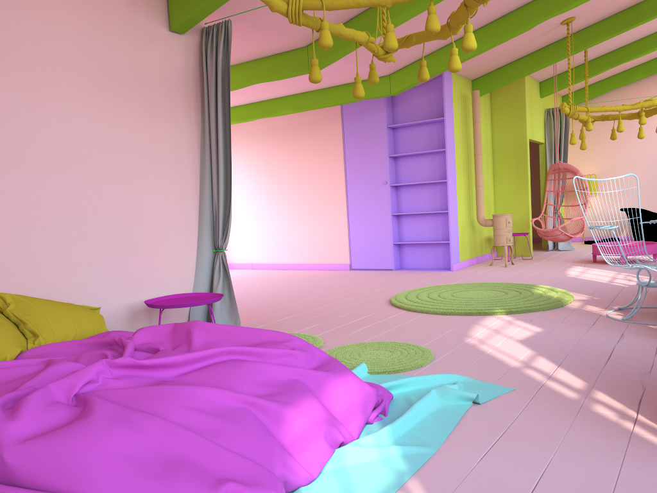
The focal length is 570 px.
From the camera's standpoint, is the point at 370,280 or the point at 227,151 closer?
the point at 227,151

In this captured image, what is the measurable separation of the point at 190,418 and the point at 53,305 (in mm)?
1890

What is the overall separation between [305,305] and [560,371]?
3.44 m

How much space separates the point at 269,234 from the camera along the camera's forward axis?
10709 millimetres

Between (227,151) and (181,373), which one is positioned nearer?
(181,373)

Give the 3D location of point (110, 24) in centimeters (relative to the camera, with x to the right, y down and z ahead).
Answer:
(-168, -176, 436)

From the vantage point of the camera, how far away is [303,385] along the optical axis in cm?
260

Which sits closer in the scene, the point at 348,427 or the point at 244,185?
the point at 348,427

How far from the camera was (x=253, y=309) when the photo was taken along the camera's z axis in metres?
6.41

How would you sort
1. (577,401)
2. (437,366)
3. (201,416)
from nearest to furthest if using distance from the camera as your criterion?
(201,416), (577,401), (437,366)

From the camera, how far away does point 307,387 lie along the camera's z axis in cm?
262

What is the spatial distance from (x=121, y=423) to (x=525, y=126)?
377 inches

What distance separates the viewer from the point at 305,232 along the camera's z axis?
10235 millimetres

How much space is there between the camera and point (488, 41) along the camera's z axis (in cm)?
735

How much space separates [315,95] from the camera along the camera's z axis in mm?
8890

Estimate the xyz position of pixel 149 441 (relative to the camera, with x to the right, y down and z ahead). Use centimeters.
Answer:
(-61, 64, 193)

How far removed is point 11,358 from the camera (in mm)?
2973

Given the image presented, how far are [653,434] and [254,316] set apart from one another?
4110mm

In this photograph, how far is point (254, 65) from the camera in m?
6.93

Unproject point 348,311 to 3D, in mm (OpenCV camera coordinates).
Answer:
(211, 604, 5935)

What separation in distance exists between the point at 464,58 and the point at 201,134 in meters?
4.11

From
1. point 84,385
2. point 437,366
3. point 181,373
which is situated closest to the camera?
point 84,385

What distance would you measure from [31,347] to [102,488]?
1.80 metres
